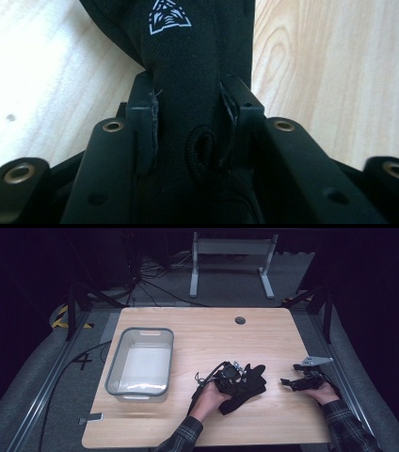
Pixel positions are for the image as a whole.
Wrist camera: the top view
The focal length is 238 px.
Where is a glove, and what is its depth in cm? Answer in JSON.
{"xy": [183, 44], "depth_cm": 9.1}
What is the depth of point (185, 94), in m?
0.087
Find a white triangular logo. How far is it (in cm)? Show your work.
Location: (170, 14)
Opposite edges: (148, 17), (182, 10)
Size in the image = sqrt((182 - 148)^2 + (17 - 10)^2) = 35 px
Real size ≈ 1.4 cm
Distance from the camera = focal length * real size / size in the image = 238 * 1.4 / 35 = 9.5 cm
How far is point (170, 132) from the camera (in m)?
0.085
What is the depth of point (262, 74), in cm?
15.1
